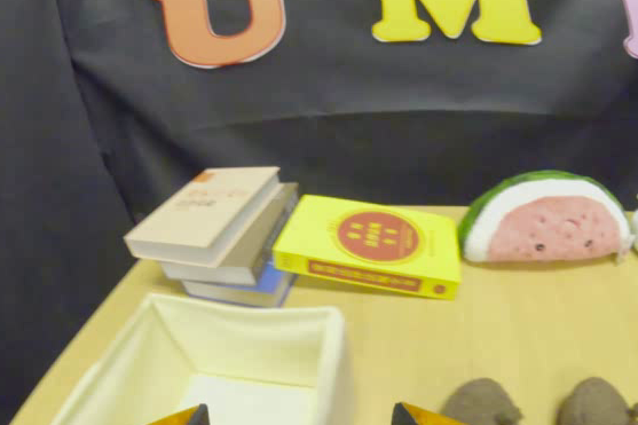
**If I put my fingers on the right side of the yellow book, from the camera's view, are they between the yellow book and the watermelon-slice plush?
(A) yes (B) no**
(A)

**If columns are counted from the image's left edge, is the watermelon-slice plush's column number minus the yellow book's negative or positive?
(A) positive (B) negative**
(A)

